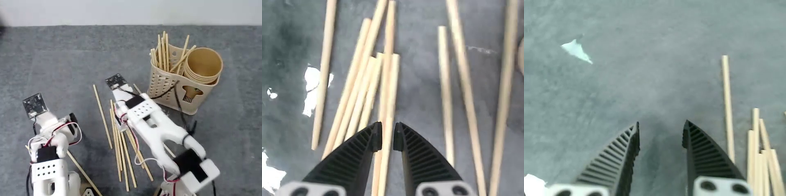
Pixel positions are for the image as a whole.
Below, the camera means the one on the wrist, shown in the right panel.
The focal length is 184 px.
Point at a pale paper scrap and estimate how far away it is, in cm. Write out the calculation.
Pixel: (576, 51)
Endpoints: (568, 43), (592, 63)
Span in the image = sqrt((592 - 568)^2 + (63 - 43)^2) = 31 px
Real span ≈ 3.3 cm
Depth = focal length * real span / span in the image = 184 * 3.3 / 31 = 19.6 cm
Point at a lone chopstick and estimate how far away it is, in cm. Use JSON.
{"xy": [728, 102], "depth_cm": 20.4}
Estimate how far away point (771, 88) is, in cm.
22.4
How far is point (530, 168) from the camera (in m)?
0.153
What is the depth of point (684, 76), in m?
0.206
